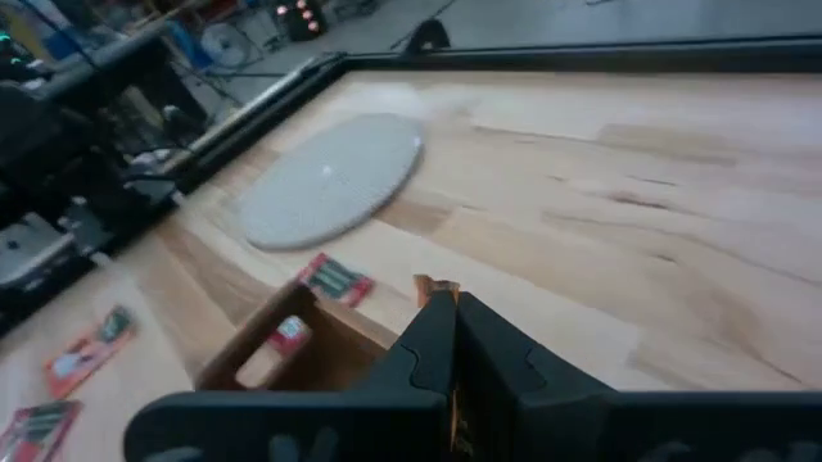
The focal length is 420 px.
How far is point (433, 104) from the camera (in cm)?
44.5
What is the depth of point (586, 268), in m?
0.232
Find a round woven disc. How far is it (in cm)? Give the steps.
Position in the image: (332, 180)
Endpoints: (245, 232), (420, 132)
Apparent span = sqrt((420 - 245)**2 + (232 - 132)**2) = 202 px
Actual span ~ 19.0 cm
Depth = focal length * actual span / apparent span = 420 * 19.0 / 202 = 39.5 cm
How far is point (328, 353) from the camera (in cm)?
23.1
